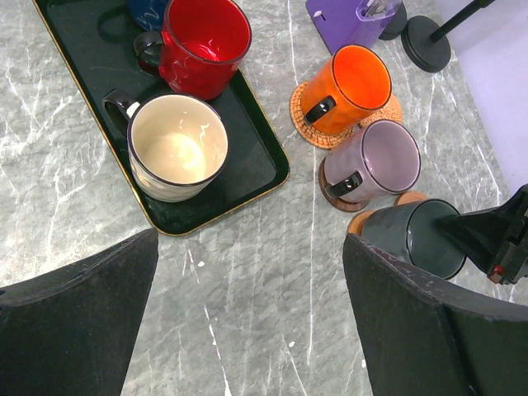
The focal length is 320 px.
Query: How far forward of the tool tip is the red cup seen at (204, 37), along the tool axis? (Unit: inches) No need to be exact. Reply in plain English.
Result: The red cup seen at (204, 37) lies ahead of the gripper tips, along the gripper axis, by 12 in.
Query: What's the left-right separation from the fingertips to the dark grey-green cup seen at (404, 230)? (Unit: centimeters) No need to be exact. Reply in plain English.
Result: The lateral move that lines the hand up with the dark grey-green cup seen at (404, 230) is 16 cm to the right.
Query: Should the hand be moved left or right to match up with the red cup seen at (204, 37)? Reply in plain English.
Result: To center on the red cup seen at (204, 37), the arm must translate left.
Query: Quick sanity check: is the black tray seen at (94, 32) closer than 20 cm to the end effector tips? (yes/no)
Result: no
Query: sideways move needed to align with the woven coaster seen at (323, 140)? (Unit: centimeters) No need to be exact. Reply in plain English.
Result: Measured left/right from the fingertips, the woven coaster seen at (323, 140) sits 9 cm to the right.
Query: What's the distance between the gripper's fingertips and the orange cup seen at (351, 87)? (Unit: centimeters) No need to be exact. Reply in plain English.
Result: From the end effector fingertips to the orange cup seen at (351, 87) it is 36 cm.
